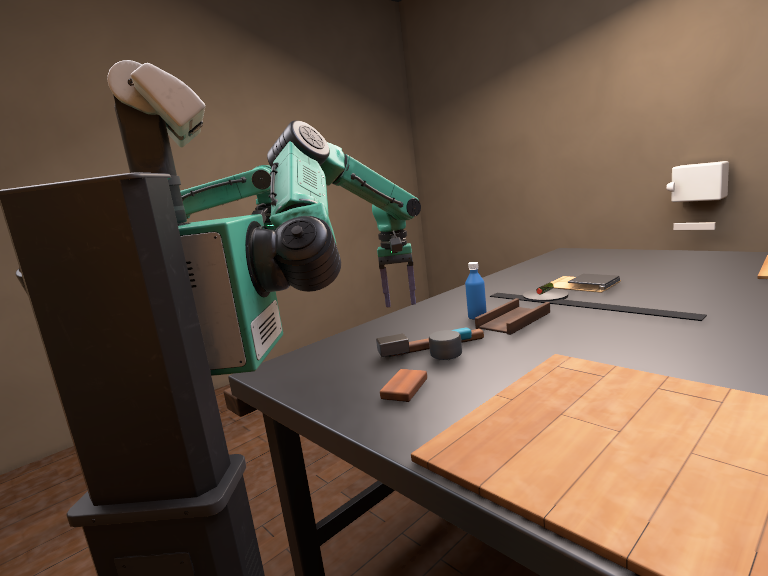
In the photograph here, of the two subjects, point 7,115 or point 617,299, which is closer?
point 617,299

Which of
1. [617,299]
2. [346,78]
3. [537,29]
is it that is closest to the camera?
[617,299]

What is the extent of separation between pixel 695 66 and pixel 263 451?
3.124 m

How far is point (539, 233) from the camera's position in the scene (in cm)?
348.2

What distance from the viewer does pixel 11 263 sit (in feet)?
7.601

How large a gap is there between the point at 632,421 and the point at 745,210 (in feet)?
8.114

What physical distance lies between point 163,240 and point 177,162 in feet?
8.616

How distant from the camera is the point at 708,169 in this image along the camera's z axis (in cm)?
249.0

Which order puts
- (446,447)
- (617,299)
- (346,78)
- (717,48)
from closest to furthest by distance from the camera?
(446,447)
(617,299)
(717,48)
(346,78)

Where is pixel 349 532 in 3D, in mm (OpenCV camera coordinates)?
(-126, 891, 1663)

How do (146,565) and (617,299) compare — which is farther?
(617,299)

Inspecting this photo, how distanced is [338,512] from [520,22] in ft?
10.847

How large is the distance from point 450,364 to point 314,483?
3.791 ft

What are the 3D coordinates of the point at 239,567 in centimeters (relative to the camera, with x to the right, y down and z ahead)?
(-18.4, 35.6, 58.1)

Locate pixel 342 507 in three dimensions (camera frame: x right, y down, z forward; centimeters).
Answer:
(-13.1, 69.5, 144.4)

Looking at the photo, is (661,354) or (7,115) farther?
(7,115)

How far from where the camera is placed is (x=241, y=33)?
3.018m

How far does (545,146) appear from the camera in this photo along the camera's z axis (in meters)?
3.284

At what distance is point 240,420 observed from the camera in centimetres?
261.6

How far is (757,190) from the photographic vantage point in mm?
2485

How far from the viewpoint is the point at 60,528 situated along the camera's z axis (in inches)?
74.24

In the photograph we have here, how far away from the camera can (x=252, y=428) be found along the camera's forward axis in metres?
2.508

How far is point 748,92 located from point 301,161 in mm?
2764
